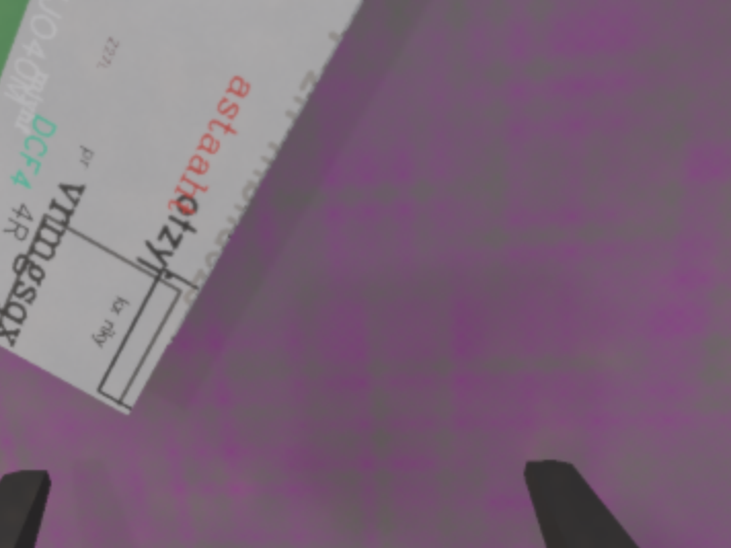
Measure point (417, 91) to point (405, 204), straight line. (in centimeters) 1.8 cm
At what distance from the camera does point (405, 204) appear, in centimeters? 11.6 cm
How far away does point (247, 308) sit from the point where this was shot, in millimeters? 123 mm
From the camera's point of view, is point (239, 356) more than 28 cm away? no
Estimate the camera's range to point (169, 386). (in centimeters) 12.8 cm
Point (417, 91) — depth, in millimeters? 110 mm
